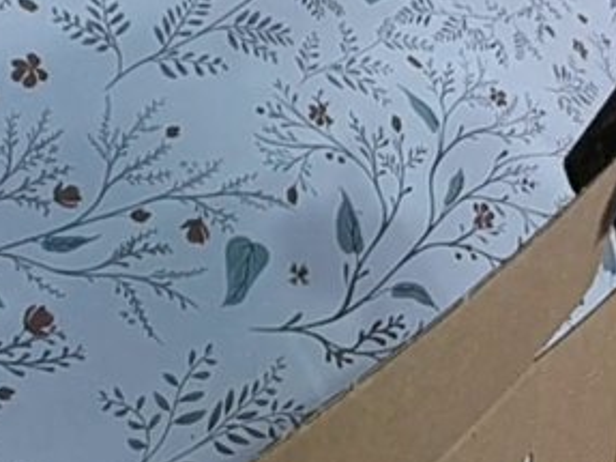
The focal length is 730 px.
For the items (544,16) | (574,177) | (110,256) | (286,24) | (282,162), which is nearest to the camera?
(574,177)

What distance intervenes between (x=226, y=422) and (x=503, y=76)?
0.953 feet

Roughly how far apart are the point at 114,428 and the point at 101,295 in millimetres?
52

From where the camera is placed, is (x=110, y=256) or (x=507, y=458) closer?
(x=507, y=458)

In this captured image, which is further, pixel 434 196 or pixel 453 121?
pixel 453 121

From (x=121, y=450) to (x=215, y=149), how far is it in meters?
0.14

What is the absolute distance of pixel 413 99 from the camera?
0.40 m

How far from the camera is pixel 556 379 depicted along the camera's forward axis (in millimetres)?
209

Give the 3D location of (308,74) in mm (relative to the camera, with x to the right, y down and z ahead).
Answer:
(0, -80, 368)

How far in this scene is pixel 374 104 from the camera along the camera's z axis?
0.38 m

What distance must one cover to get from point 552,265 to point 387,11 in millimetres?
290

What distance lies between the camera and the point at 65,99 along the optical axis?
11.66 inches

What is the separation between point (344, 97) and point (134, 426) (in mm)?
200

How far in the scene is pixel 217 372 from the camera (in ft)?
0.93

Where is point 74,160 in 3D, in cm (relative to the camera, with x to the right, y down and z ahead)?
(-9.5, -2.9, 28.8)

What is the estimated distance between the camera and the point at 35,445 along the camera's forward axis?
239mm

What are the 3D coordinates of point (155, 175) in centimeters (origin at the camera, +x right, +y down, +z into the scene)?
(-6.4, -2.4, 30.4)

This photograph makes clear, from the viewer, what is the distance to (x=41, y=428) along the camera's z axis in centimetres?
24.3

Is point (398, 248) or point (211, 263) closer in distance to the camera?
point (211, 263)

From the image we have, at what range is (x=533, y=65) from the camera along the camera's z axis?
0.47 m

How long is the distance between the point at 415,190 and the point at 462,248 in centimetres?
3.9

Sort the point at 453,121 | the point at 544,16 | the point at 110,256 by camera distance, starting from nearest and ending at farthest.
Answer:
the point at 110,256, the point at 453,121, the point at 544,16

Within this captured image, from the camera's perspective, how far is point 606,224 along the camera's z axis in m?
0.18
